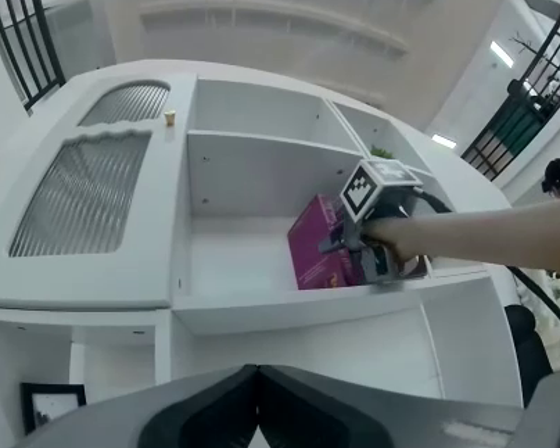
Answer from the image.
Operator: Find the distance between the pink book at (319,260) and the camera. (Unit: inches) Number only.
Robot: 17.2
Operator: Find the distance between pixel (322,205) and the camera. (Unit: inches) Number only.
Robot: 17.9
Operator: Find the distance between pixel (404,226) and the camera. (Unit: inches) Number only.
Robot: 10.2
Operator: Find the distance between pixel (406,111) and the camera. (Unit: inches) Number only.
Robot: 171.1
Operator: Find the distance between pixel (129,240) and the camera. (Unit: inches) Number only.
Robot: 7.7
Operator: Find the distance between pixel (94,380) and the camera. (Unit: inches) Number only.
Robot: 10.0
